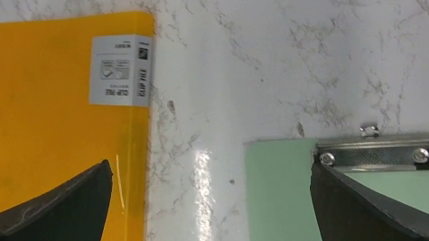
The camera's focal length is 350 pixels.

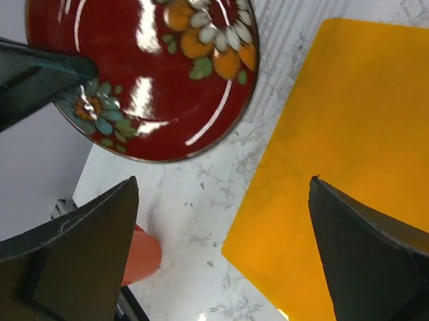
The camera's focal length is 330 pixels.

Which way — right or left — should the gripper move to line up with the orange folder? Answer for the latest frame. Right
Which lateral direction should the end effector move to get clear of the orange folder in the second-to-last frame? Right
